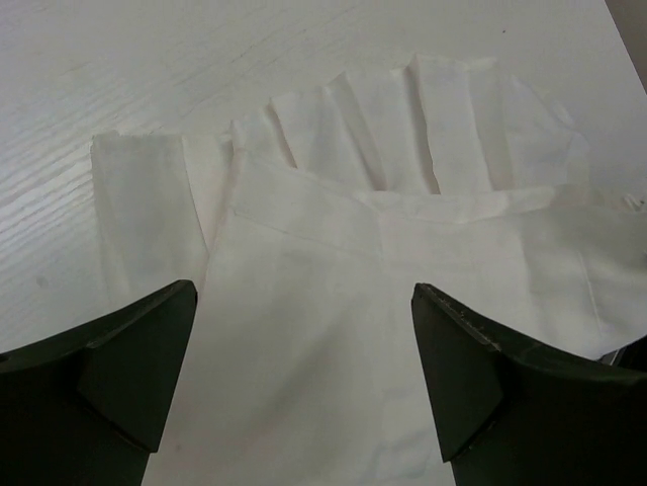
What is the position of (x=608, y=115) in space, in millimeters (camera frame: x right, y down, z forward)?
(321, -143, 431)

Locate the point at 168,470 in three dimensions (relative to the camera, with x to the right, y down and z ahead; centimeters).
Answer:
(-7.7, 11.7, 20.6)

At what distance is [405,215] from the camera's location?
284 mm

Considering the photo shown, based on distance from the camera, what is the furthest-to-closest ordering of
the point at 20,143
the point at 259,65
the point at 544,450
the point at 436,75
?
the point at 436,75 > the point at 259,65 > the point at 20,143 > the point at 544,450

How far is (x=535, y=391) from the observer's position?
0.214 feet

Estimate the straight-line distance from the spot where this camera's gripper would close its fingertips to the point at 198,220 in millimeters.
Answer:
98

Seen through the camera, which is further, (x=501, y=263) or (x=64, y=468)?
(x=501, y=263)

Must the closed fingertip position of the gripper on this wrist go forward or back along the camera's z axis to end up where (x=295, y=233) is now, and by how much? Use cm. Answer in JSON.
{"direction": "forward", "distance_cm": 9.4}

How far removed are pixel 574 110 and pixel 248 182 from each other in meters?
0.362

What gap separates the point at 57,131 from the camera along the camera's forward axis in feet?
0.633

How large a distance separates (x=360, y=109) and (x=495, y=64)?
0.526 ft

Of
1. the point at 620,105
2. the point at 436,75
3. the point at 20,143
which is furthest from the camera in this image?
the point at 620,105

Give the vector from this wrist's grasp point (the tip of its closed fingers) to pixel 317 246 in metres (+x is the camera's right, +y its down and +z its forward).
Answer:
(0.007, -0.017, 0.099)

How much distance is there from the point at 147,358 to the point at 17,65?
169mm

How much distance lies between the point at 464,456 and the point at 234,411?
0.515 ft

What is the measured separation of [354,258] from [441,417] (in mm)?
153

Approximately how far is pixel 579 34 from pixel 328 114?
1.112 feet

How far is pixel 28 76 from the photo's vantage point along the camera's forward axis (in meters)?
0.189

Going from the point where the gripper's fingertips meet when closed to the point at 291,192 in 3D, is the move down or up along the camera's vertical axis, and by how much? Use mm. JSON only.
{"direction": "up", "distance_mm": 50}

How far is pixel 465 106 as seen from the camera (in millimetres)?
321

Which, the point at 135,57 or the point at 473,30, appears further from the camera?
the point at 473,30

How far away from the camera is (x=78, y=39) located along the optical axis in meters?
0.199

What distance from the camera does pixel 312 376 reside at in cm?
24.6

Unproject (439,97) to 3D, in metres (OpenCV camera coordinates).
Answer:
(0.097, -0.117, 0.310)

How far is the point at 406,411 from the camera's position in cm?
27.5

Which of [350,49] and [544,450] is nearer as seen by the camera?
[544,450]

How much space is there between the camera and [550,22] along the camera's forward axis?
39.0 cm
